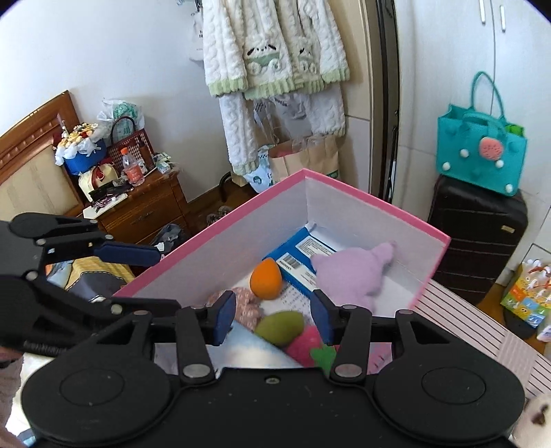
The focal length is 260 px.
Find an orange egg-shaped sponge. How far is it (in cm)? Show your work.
Pixel: (267, 282)
Endpoints: (254, 294), (279, 269)
Apparent size = √((279 - 254)² + (294 - 269)²) = 35 px
True size ≈ 4.2 cm
Distance from the camera = focal length × true size / apparent size = 260 × 4.2 / 35 = 31.2 cm
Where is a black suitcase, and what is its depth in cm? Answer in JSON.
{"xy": [485, 223], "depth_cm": 57.4}
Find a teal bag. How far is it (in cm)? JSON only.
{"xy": [481, 150], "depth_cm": 49.2}
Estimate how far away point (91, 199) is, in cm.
88.8
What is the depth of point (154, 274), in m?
0.237
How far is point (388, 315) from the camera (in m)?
0.264
